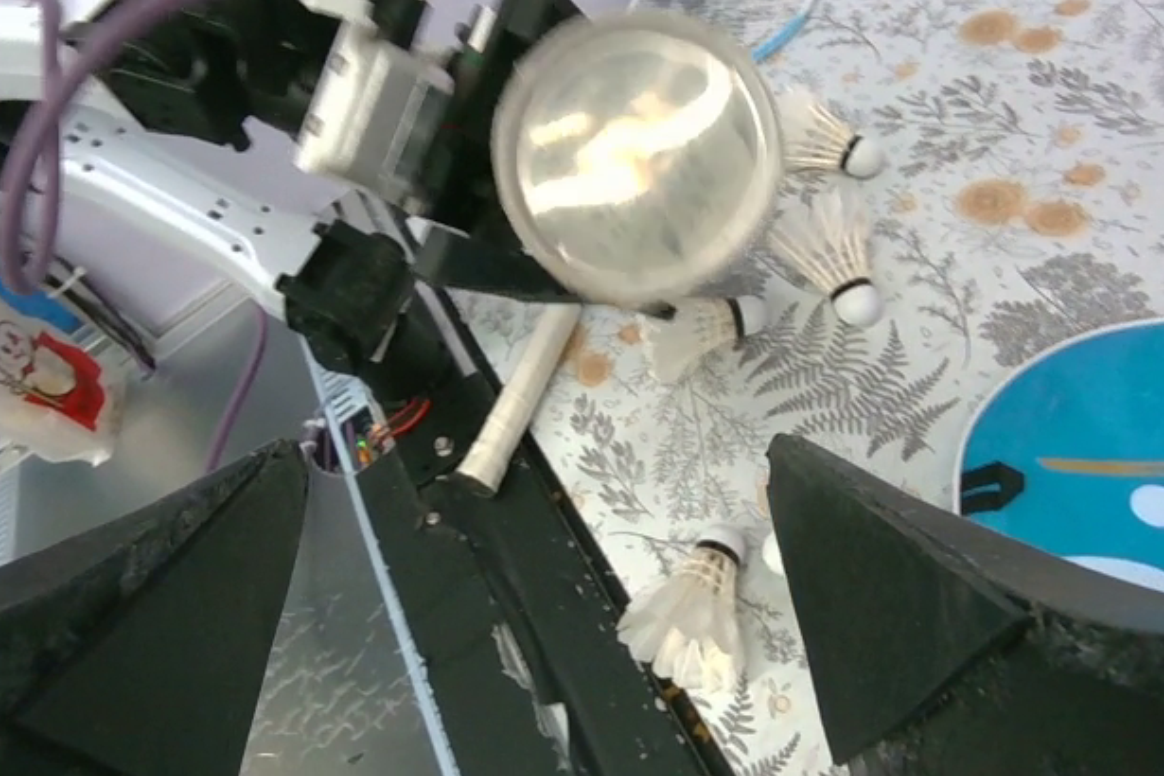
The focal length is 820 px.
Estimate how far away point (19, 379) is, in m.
0.712
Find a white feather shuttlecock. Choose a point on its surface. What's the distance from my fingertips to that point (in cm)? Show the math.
Where the fingertips would meet: pixel (535, 451), depth: about 14.9 cm
White feather shuttlecock: pixel (818, 237), depth: about 51.2 cm
Forward = object depth - fingertip depth = 51.2 - 14.9 = 36.3 cm
Right of the fingertips: about 17.5 cm
Down from the fingertips: about -8.9 cm
Total distance = sqrt(forward^2 + right^2 + down^2) = sqrt(36.3^2 + 17.5^2 + (-8.9)^2) = 41.3 cm
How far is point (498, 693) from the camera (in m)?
0.473
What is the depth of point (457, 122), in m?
0.295
